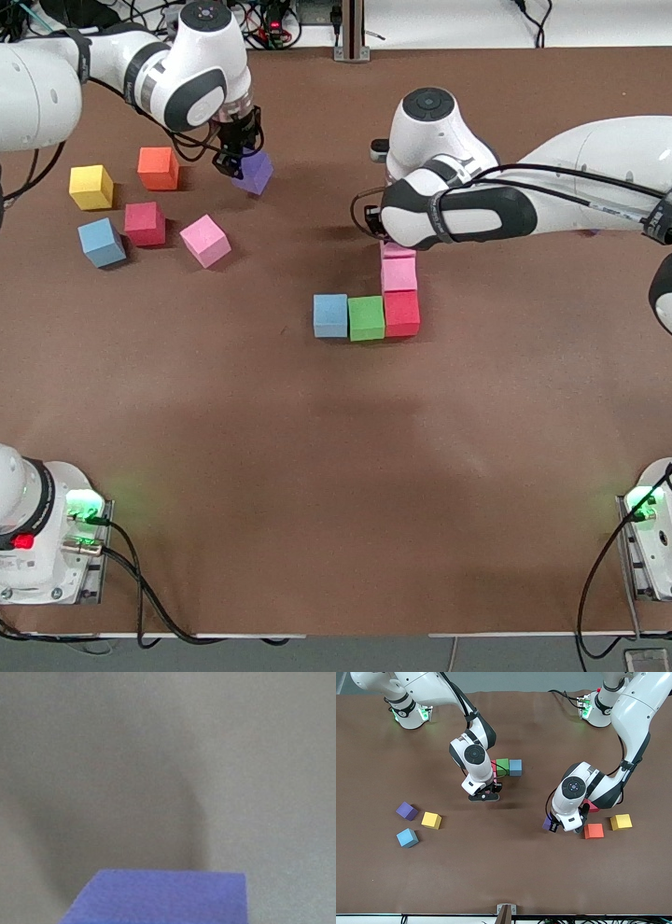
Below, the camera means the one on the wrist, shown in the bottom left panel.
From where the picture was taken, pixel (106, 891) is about 0.158 m away.
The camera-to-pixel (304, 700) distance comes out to 0.220 m.
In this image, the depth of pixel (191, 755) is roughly 0.224 m.
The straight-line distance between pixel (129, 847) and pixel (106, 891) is 0.071 m.
